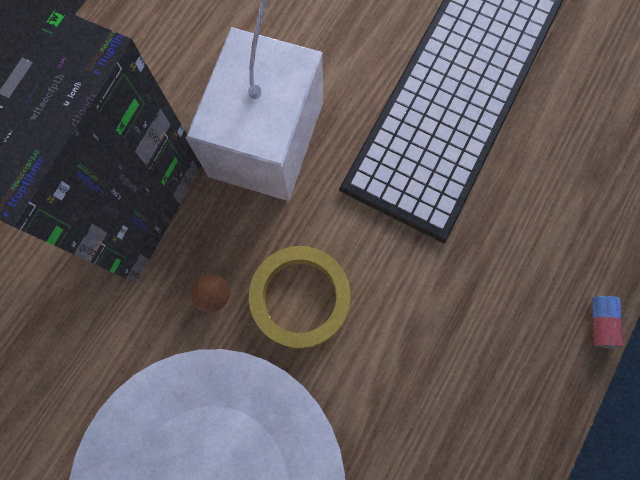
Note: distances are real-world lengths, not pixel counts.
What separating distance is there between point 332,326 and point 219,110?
0.239m

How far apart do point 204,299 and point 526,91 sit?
17.38 inches

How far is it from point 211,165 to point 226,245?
0.089 metres

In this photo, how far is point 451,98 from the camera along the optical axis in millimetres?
596

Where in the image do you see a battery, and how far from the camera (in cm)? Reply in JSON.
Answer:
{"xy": [607, 321], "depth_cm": 52.3}

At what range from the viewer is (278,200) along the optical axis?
58.2 centimetres

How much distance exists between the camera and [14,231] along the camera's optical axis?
1.888 ft

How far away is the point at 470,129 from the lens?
22.97 inches

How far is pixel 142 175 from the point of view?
471 millimetres

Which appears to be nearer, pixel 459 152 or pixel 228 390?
pixel 228 390

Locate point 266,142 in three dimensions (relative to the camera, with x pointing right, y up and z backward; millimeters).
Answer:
(-50, 91, -485)

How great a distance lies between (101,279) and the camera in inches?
22.11

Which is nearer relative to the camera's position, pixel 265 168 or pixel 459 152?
pixel 265 168

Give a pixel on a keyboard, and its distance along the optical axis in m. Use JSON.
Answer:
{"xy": [448, 111], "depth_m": 0.589}

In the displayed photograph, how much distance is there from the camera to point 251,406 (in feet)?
1.713

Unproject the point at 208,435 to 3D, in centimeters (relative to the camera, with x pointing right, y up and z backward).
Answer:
(-11.2, -19.6, -51.8)

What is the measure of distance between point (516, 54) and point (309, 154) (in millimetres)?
271

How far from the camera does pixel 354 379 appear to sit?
534mm
